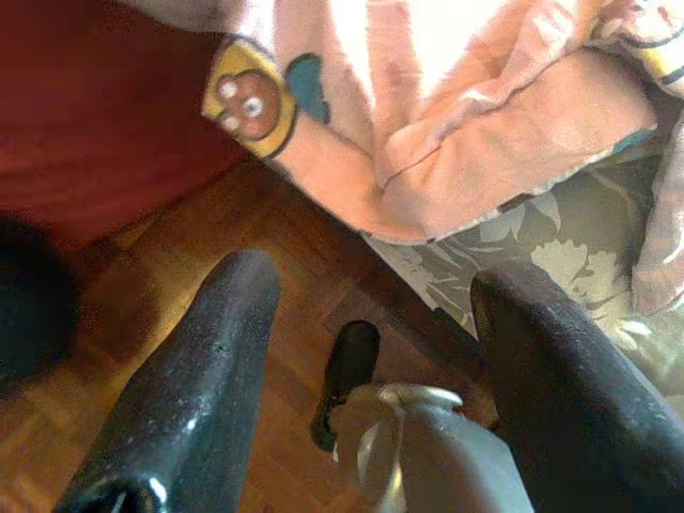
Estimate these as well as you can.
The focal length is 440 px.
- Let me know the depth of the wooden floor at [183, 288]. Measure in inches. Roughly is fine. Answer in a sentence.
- Looking through the camera, the wooden floor at [183, 288] is about 27 inches away.
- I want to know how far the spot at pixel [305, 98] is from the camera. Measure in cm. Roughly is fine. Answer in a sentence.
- Seen from the camera, the spot at pixel [305, 98] lies at a depth of 28 centimetres.
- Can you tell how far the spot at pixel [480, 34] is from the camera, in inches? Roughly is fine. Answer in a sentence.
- The spot at pixel [480, 34] sits 9 inches from the camera.
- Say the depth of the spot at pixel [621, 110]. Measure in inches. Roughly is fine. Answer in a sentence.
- The spot at pixel [621, 110] lies at roughly 8 inches from the camera.
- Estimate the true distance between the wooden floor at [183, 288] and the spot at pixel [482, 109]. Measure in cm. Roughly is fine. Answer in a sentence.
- A string stretched from the wooden floor at [183, 288] to the spot at pixel [482, 109] would measure 57 centimetres.
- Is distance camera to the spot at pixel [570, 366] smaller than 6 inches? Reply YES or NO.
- YES
